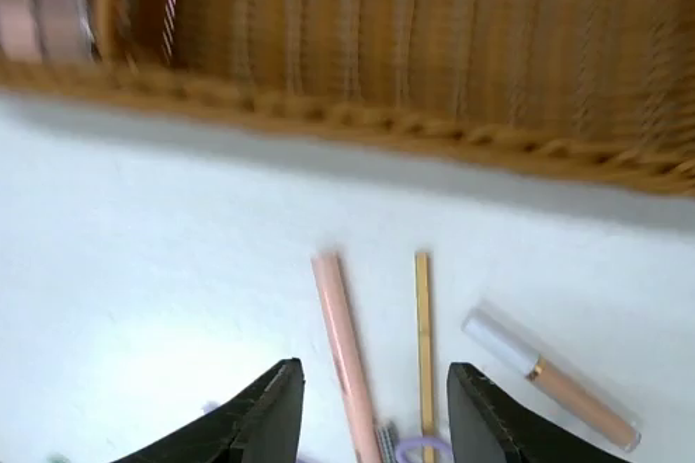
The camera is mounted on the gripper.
Suppose a robot must pull the palette, not push it, so it lines up with the image centre. Which side of the palette should the gripper hold, left or right? -> Right.
From the camera's perspective, should a hand pushing the palette sideways away from the gripper start on its left or right side? -> Right.
